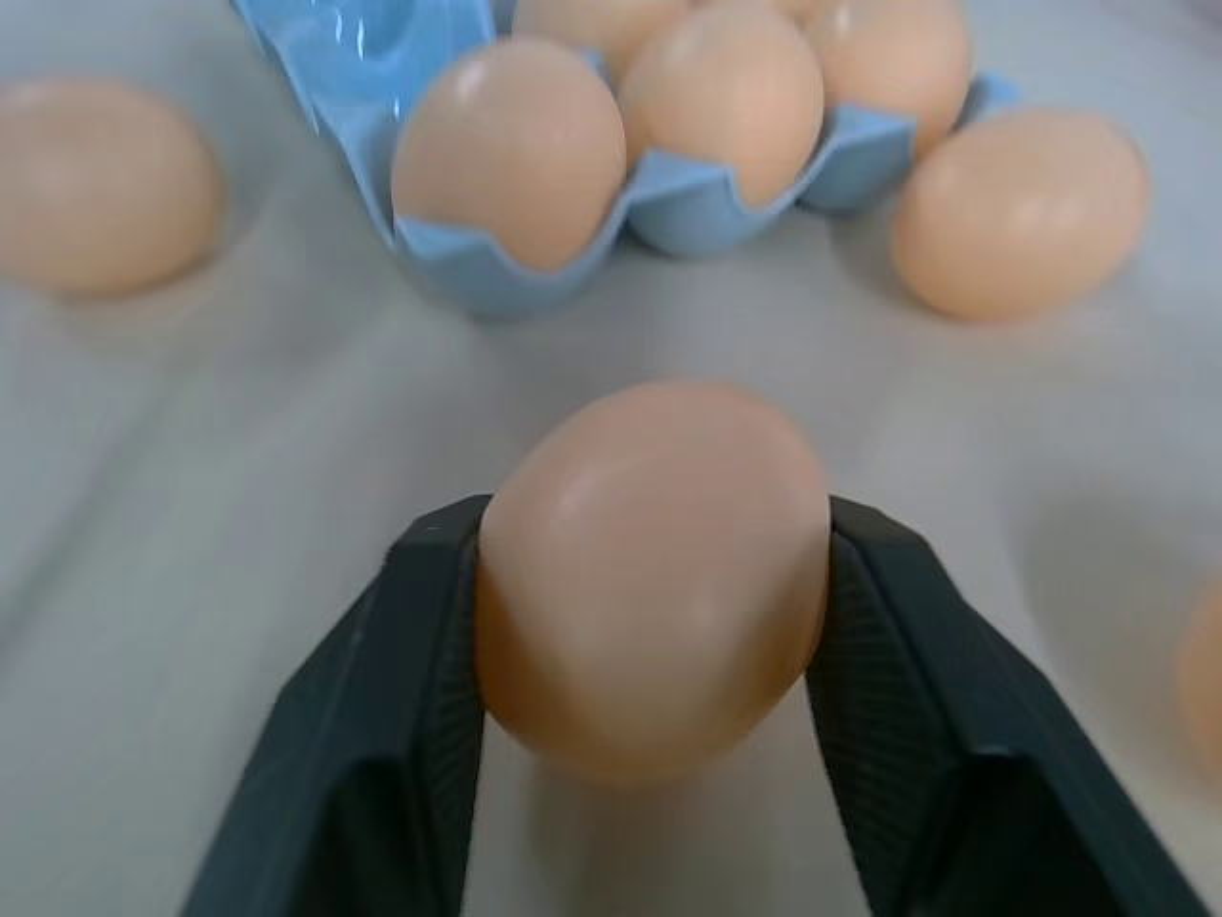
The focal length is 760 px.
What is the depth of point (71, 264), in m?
0.138
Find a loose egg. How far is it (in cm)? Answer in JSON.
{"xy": [652, 574], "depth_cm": 7.5}
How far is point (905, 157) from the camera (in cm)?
15.4
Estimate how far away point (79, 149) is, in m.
0.129
